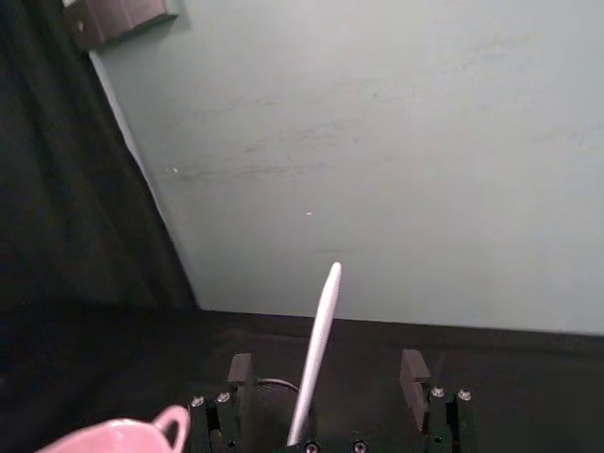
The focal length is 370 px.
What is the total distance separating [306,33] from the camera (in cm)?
65.3

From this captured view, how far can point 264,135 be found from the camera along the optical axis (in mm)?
770

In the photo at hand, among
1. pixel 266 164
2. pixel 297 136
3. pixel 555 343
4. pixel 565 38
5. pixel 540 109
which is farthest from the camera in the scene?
pixel 266 164

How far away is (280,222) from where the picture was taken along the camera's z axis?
33.41 inches

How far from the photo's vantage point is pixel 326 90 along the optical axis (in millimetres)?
683

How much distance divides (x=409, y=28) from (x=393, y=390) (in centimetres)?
53.5

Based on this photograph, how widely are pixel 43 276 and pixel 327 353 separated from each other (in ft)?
2.471

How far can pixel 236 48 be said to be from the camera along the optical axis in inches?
28.08

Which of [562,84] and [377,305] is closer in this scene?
[562,84]

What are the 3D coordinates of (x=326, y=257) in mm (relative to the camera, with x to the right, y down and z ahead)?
(56, 67, 842)

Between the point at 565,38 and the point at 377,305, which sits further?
the point at 377,305

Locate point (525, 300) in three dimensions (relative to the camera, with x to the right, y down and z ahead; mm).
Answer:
(430, 141, 709)

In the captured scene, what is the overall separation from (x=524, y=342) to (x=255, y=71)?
62.8cm

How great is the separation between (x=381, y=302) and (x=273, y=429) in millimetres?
579

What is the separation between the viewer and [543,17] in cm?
52.2

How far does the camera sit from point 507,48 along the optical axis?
0.552 m

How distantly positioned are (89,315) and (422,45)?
0.752 m

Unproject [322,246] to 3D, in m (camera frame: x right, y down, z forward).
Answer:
(0.047, 0.043, 0.833)

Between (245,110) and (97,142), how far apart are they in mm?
380

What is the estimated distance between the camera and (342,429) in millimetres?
352

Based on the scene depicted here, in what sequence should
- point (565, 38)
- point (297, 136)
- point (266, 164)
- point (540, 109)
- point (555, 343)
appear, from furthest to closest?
point (266, 164)
point (297, 136)
point (540, 109)
point (565, 38)
point (555, 343)

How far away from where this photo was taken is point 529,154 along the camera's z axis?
60.0 centimetres

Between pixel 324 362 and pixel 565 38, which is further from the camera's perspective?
pixel 565 38
